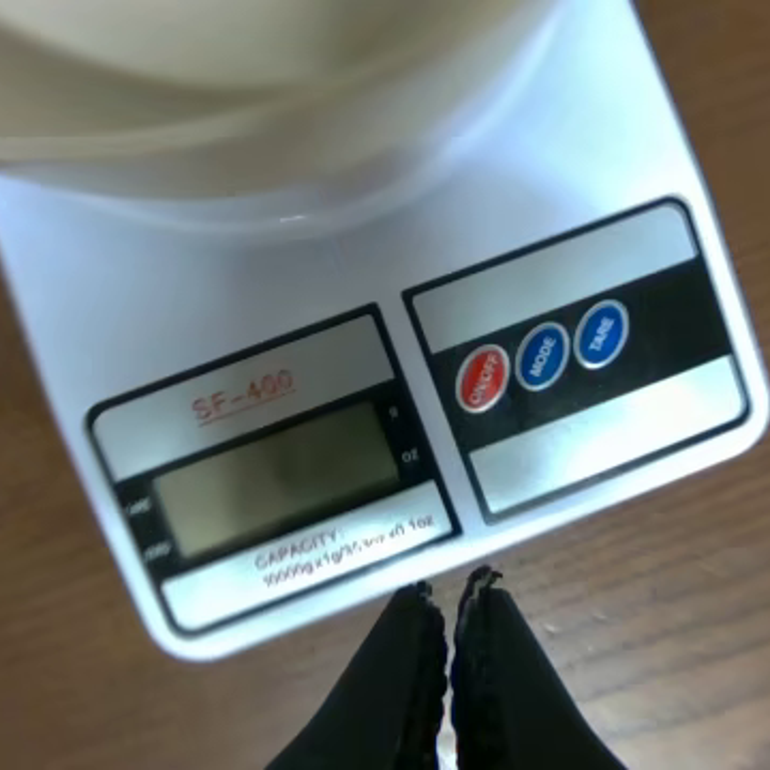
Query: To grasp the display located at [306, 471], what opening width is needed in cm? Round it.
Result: 2 cm.
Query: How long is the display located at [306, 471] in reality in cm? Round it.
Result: 5 cm.
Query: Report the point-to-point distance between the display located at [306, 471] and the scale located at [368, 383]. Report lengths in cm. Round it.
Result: 2 cm.
